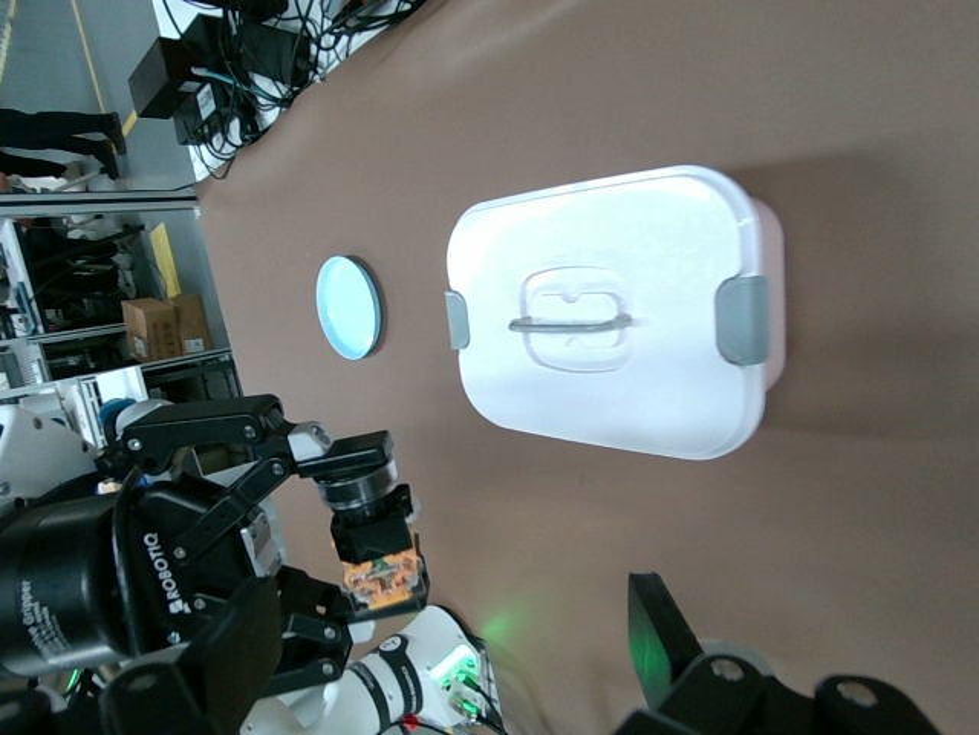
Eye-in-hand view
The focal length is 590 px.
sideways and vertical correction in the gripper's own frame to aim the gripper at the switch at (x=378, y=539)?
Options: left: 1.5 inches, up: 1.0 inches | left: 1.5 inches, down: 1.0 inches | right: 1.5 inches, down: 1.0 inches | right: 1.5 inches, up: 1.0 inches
left: 1.5 inches, down: 1.0 inches
